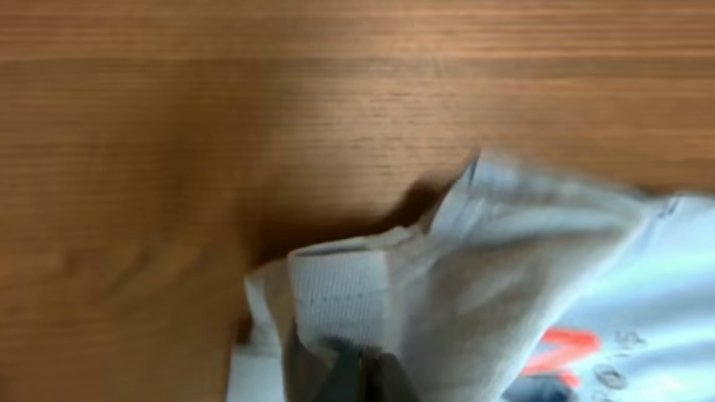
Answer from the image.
Query: What's the depth to the spot at pixel (x=152, y=239)?
Result: Approx. 9 in
Query: Give me the depth of the spot at pixel (x=365, y=152).
Result: Approx. 9 in
Query: Does the spot at pixel (x=135, y=169) fall at a range of less than 6 in from the camera? Reply YES or NO.
Result: NO
Query: Estimate depth: the spot at pixel (x=247, y=144).
Result: Approx. 9 in
Query: Estimate the true distance between the spot at pixel (x=152, y=239) and the spot at pixel (x=208, y=85).
Result: Approx. 3 in
Query: Guess how far the spot at pixel (x=343, y=184) is from the lens.
Result: Approx. 9 in
